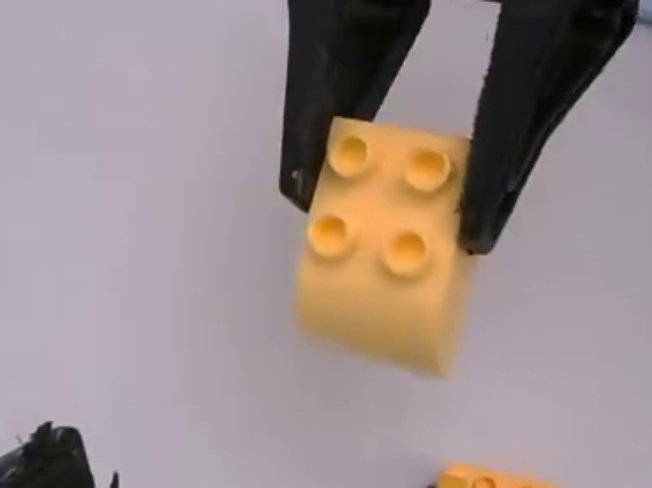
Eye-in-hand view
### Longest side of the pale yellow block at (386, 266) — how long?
Looks like 4.6 centimetres.

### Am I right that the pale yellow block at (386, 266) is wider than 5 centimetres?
No

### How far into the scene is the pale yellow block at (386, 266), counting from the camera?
I'd estimate 13.2 centimetres.

